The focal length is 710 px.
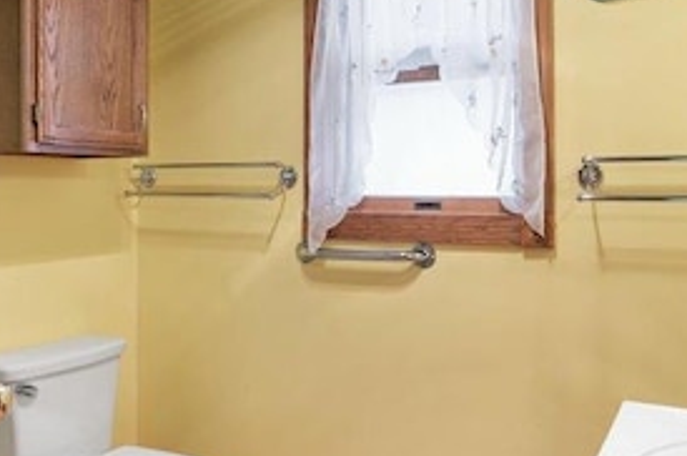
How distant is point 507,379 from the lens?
2.00 m

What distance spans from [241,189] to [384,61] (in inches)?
26.1

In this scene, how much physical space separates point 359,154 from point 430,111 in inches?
9.9

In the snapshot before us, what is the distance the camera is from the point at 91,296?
245 cm

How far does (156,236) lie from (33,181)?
0.49 meters

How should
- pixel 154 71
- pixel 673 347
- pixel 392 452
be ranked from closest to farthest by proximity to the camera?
1. pixel 673 347
2. pixel 392 452
3. pixel 154 71

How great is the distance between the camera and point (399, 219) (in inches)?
84.6

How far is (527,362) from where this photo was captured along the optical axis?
6.48 feet

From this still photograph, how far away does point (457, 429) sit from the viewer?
2.08 metres

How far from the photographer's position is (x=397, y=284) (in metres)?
2.16

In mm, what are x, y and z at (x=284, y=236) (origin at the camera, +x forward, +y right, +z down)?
(2340, -196, 27)

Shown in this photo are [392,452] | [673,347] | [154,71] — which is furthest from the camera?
[154,71]

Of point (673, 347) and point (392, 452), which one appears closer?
point (673, 347)

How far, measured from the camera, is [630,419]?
1361mm

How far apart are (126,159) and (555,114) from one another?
4.94 feet

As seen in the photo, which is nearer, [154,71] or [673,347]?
[673,347]

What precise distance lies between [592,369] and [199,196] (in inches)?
55.7

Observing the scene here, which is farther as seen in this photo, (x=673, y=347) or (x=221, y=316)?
(x=221, y=316)

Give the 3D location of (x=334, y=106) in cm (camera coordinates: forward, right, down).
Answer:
(220, -3, -38)

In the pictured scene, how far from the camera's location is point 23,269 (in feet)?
7.25

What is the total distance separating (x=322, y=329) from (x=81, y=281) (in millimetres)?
848

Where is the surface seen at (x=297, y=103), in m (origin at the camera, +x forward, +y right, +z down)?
(2.30, -0.15, -0.41)

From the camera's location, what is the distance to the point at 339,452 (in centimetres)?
227
